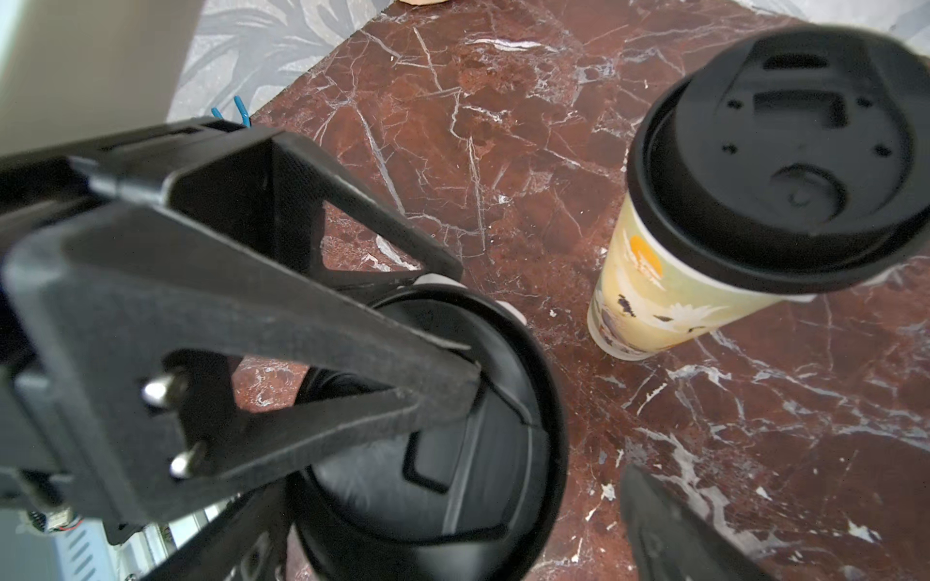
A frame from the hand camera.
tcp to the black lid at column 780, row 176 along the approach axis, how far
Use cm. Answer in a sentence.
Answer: The fingertips would come level with the black lid at column 780, row 176 after a forward move of 4.5 cm.
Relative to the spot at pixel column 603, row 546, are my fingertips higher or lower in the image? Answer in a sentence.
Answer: The fingertips are higher in the image.
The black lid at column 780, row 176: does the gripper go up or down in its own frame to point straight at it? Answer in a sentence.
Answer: For pointing at the black lid at column 780, row 176, the required vertical shift in the end effector's frame is up.
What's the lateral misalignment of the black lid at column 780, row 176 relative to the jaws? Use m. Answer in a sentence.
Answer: Centering the tool tip on the black lid at column 780, row 176 calls for a sideways translation of 0.101 m right.
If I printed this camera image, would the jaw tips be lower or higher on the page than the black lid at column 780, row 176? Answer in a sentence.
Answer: The jaw tips are lower in the camera image.
